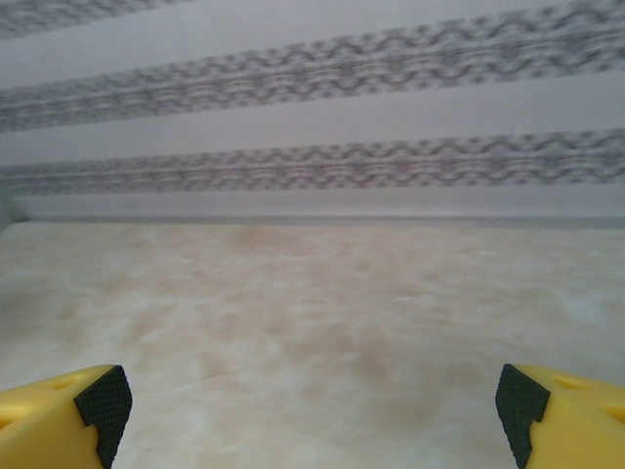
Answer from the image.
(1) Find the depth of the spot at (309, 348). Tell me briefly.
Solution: About 15.6 inches.
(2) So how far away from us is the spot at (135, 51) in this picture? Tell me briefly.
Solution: Approximately 20.6 inches.
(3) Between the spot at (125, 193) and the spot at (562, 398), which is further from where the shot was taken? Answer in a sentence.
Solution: It's the spot at (125, 193).
